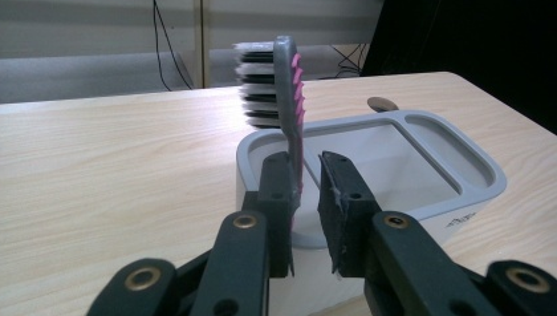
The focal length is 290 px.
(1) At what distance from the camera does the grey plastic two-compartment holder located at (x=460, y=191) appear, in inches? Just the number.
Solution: 6.0
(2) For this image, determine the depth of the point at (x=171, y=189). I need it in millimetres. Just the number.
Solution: 262
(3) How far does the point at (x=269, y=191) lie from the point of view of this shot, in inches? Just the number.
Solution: 3.2
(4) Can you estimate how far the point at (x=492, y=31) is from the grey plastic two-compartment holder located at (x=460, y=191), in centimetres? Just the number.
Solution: 125.6
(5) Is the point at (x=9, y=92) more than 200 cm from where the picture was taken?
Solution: No
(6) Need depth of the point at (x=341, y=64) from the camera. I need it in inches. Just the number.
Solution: 81.2
